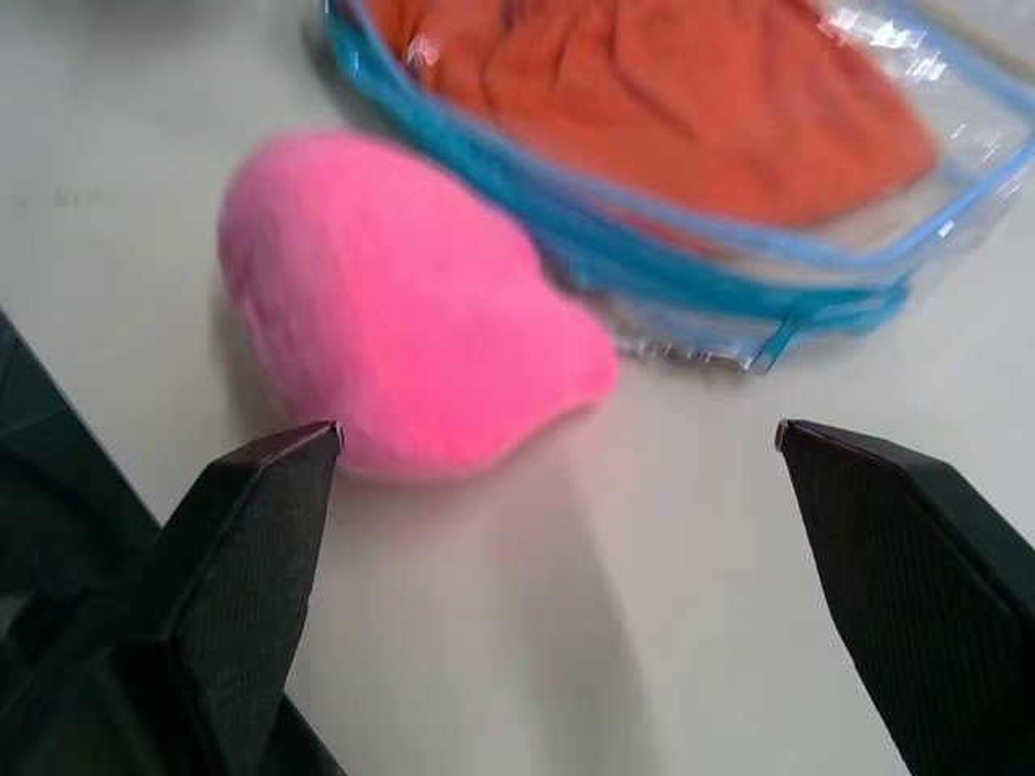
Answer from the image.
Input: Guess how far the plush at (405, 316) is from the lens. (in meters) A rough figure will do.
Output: Looks like 0.12 meters.
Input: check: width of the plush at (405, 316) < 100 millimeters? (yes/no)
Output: yes
